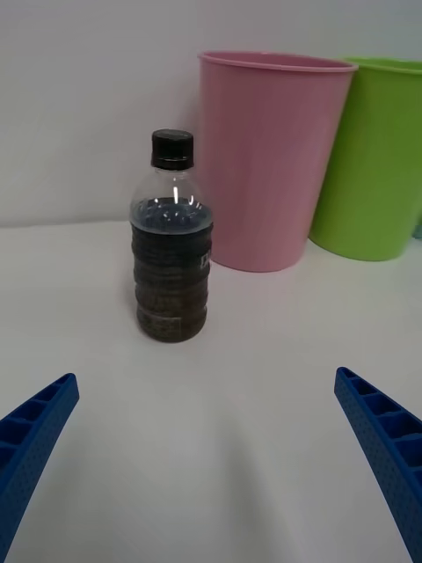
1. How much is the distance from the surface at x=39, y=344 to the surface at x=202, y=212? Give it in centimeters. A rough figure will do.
19 centimeters
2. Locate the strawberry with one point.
not visible
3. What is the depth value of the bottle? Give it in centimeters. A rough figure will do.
27 centimeters
